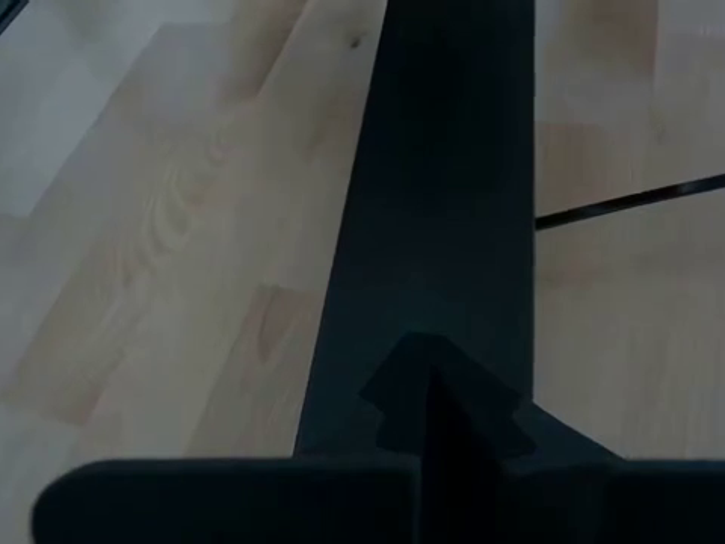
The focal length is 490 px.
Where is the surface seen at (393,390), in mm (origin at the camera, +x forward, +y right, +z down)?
(78, 5, 19)

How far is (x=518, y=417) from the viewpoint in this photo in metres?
0.07

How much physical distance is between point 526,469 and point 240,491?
0.03 m

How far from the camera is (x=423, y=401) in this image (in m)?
0.07

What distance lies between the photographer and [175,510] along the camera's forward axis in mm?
36

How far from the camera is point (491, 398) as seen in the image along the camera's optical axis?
0.07 metres

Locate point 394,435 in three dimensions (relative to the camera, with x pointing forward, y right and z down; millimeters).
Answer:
(64, 4, 21)

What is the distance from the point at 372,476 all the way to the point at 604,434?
0.13 metres

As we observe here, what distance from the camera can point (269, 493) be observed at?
36 millimetres

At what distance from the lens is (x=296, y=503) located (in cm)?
3.6

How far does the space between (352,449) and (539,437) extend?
24mm

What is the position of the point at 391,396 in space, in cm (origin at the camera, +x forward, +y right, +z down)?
(7.5, 0.5, 1.9)

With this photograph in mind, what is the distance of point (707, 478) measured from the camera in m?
0.03

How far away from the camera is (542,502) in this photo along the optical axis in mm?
46

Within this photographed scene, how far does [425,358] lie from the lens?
0.09 m
